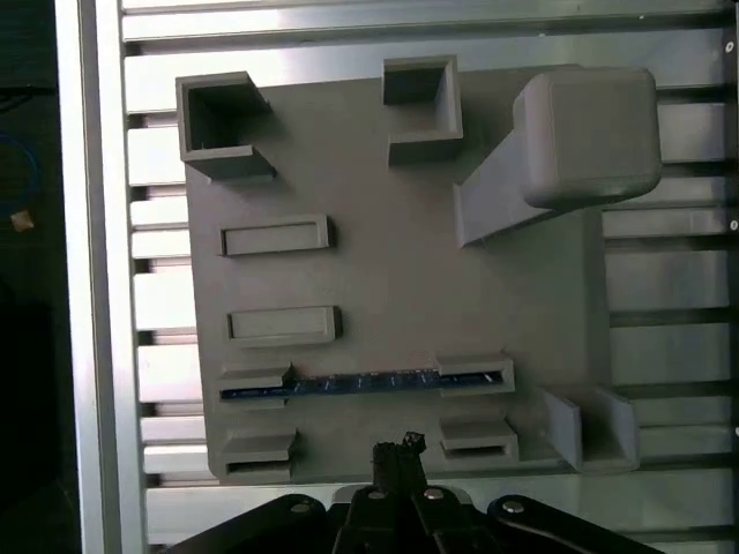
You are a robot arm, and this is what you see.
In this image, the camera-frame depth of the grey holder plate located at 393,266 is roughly 24.0 cm.
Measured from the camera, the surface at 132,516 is 25.1 cm away.
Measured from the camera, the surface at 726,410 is 24.6 cm away.
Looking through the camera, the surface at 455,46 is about 24.4 cm away.
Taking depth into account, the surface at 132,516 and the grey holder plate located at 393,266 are 20.0 cm apart.
